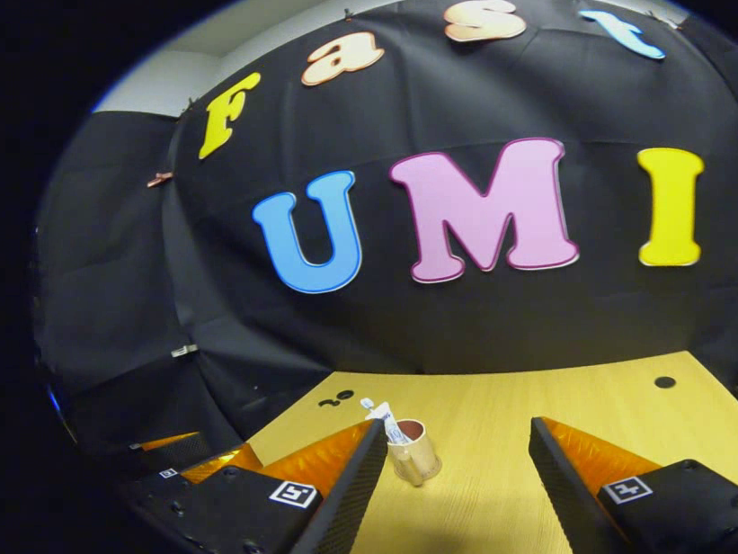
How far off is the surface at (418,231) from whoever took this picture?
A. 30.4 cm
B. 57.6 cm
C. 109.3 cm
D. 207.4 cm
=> B
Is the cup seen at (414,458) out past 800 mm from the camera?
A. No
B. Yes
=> A
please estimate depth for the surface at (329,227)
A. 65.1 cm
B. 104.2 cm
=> A
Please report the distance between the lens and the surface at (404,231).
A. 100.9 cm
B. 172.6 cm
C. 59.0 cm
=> C
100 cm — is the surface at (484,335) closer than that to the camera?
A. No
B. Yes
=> B
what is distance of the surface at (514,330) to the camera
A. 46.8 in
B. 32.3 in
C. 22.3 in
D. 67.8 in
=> C
